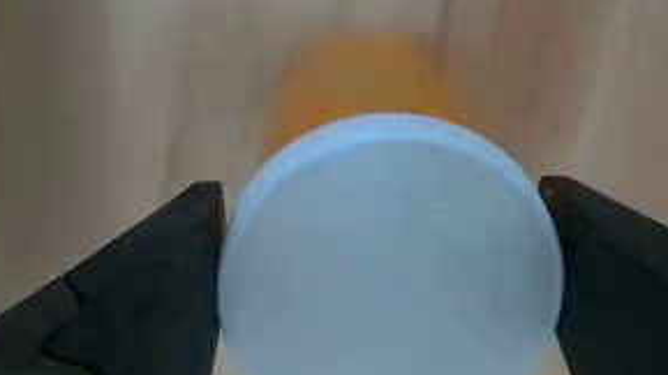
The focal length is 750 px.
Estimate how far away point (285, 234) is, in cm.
9.1
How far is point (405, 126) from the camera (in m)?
0.089
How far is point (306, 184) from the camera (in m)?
0.090
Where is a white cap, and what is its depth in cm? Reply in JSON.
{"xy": [389, 271], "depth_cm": 9.2}
